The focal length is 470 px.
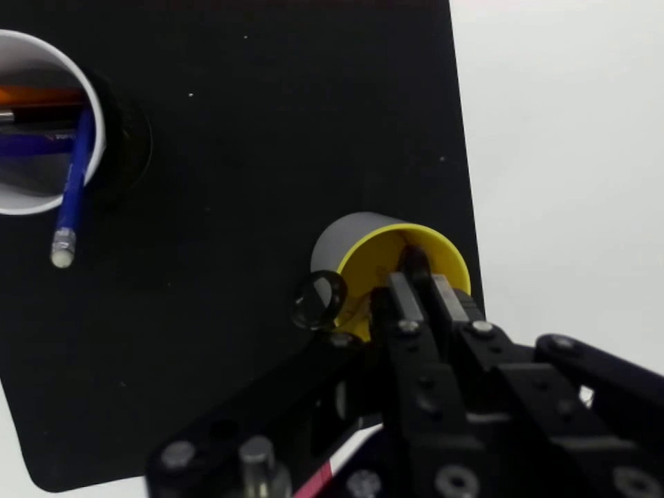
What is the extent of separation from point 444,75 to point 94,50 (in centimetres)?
24.5

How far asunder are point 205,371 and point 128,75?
0.22m

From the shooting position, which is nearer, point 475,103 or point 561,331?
point 475,103

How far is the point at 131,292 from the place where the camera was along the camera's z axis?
13.63 inches

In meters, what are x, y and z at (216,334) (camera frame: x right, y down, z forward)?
(-0.088, 0.065, 0.358)

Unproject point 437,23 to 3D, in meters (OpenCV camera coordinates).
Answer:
(0.076, -0.163, 0.342)

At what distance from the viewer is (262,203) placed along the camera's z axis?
347 millimetres

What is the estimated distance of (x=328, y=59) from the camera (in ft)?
1.10

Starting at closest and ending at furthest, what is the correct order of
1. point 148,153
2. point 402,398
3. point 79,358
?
point 402,398
point 148,153
point 79,358

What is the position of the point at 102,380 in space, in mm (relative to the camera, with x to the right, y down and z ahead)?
(-173, 99, 354)

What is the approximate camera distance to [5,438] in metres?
0.35

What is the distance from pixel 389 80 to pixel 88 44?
20.8cm

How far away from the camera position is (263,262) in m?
0.35

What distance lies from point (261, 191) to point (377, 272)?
0.10 m

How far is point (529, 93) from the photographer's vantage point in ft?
1.17

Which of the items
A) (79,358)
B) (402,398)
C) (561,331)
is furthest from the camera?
(561,331)

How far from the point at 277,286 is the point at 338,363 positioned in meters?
0.25

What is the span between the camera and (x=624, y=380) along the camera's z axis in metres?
0.11

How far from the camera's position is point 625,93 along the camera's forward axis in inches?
14.41

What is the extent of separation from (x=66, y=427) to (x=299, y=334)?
0.624 feet

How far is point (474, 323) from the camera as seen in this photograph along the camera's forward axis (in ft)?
0.42

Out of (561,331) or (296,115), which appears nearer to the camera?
(296,115)

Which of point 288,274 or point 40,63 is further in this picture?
point 288,274
